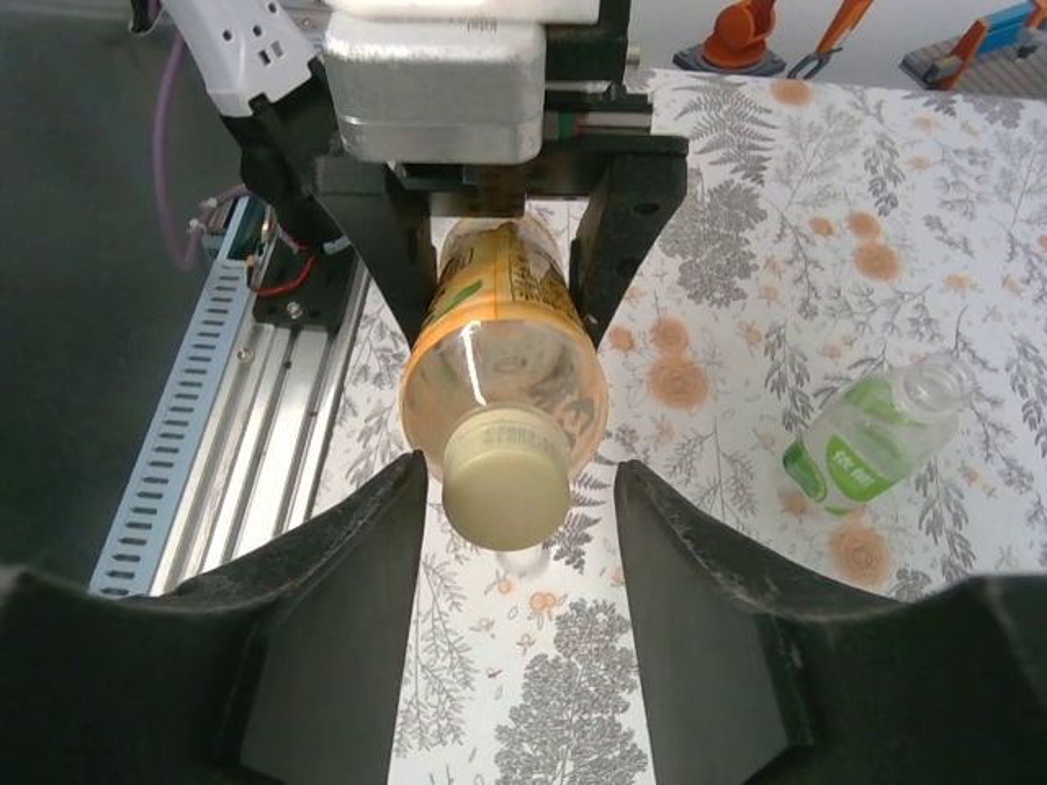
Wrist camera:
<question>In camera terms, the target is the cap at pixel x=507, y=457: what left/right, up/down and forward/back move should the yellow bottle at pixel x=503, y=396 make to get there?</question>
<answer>right 0.2 centimetres / down 1.3 centimetres / back 2.5 centimetres</answer>
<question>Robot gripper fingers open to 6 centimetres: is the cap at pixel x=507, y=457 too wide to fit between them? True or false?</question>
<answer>false</answer>
